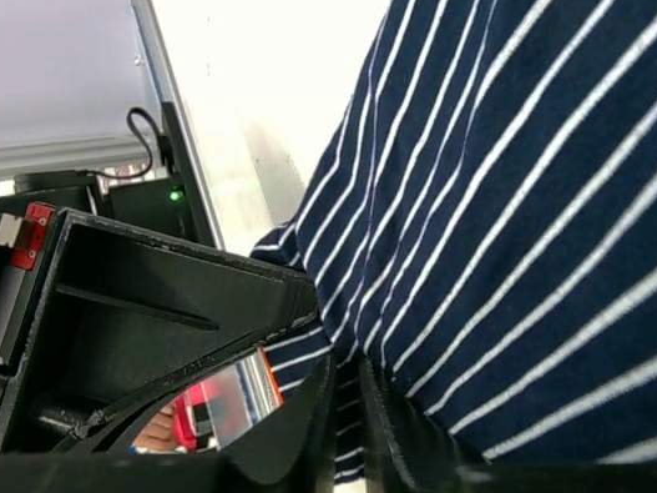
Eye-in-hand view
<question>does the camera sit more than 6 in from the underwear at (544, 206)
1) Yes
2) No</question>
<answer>2) No</answer>
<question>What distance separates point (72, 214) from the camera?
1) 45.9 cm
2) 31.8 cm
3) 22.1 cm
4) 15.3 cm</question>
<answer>4) 15.3 cm</answer>
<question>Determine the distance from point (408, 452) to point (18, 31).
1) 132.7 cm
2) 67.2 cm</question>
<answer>2) 67.2 cm</answer>
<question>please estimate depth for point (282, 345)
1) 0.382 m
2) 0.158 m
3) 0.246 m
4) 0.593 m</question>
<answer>2) 0.158 m</answer>
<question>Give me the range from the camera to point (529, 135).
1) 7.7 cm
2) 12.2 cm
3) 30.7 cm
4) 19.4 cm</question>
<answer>1) 7.7 cm</answer>
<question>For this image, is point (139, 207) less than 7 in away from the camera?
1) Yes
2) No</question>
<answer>2) No</answer>
